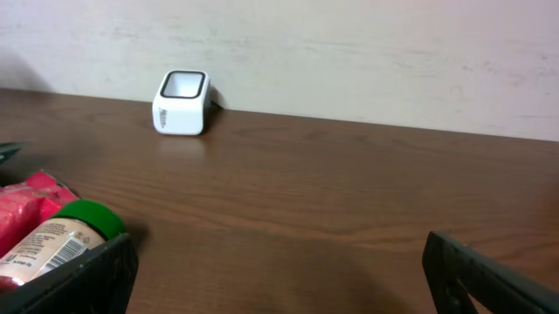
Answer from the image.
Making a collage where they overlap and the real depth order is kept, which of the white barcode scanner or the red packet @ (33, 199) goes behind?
the white barcode scanner
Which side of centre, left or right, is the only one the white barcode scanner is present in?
left
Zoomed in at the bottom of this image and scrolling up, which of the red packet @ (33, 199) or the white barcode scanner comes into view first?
the red packet
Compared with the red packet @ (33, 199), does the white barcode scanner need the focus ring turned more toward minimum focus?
no
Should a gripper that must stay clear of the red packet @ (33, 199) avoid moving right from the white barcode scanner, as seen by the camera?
no
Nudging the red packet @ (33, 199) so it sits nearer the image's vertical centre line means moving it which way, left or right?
right
